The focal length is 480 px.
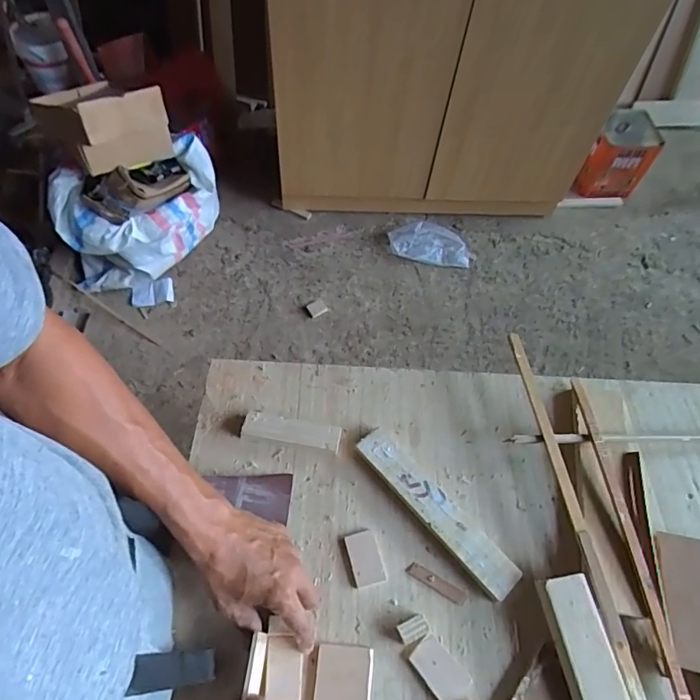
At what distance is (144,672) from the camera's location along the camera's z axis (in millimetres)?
317

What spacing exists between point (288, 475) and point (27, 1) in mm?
2462

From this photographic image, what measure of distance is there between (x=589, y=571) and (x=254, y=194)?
71.64 inches

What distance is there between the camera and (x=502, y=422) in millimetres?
619

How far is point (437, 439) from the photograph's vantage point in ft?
1.984

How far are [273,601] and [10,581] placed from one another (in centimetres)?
25.8

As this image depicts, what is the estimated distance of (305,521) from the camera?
53.8 centimetres

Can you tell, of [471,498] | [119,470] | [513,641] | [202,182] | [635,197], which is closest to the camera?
[119,470]

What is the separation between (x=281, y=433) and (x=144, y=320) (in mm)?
1285

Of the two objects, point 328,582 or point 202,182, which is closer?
point 328,582

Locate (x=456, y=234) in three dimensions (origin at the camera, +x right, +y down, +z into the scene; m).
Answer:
(0.430, -0.464, 1.936)

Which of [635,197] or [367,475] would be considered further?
[635,197]

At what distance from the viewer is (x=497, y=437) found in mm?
612

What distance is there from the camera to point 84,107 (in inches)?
48.92

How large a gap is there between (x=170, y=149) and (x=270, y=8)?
681 millimetres

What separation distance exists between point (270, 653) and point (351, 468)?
0.664ft

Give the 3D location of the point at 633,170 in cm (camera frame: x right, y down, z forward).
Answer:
(123.9, -78.5, 209.5)

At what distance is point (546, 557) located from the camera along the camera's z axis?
1.740ft

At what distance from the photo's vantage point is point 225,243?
1.881m

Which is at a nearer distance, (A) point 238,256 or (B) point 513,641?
(B) point 513,641

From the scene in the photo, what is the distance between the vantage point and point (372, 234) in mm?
1945

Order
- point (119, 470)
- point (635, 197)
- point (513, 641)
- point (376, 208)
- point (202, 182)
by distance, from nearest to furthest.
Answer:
point (119, 470), point (513, 641), point (202, 182), point (376, 208), point (635, 197)

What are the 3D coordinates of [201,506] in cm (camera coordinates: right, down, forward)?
(-12.9, 13.6, 41.7)
